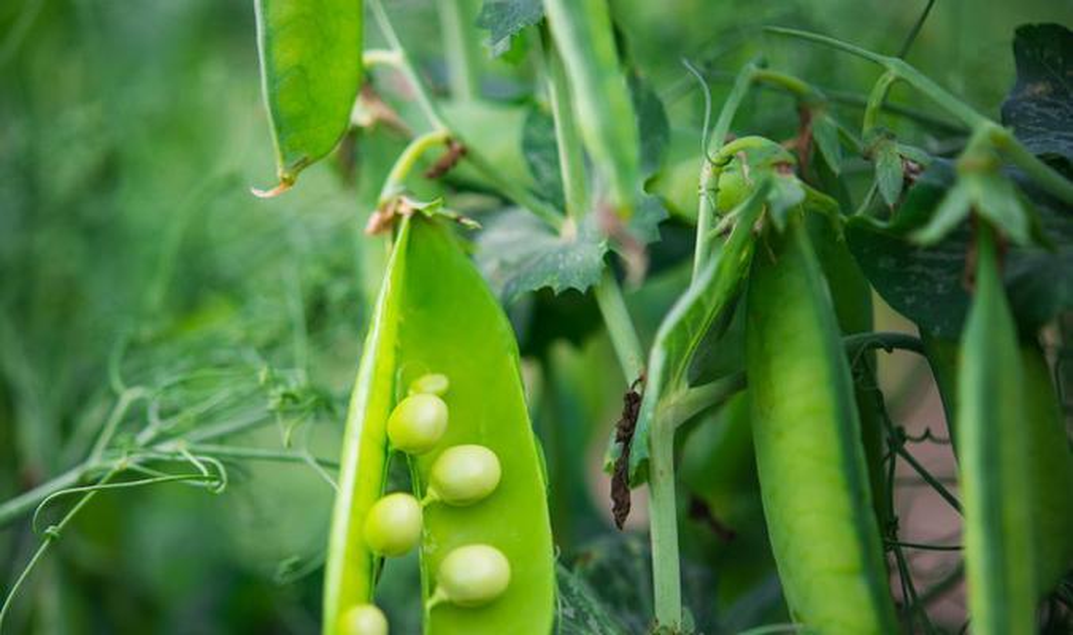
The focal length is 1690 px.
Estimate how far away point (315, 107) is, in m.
0.244
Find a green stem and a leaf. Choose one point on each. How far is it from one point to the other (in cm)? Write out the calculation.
Green stem: at (664, 526), depth ≈ 22.7 cm
Leaf: at (694, 326), depth ≈ 21.7 cm
Offset in the image plane ≈ 2.7 cm
Depth offset = 22.7 − 21.7 = 1.0 cm
Total distance = √(offset in the image plane² + depth offset²) = √(2.7² + 1.0²) = 2.9 cm
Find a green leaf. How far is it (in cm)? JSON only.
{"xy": [538, 256], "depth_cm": 26.6}
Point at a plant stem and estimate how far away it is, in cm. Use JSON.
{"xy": [708, 170], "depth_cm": 22.7}
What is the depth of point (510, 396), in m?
0.237
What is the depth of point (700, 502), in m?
0.292
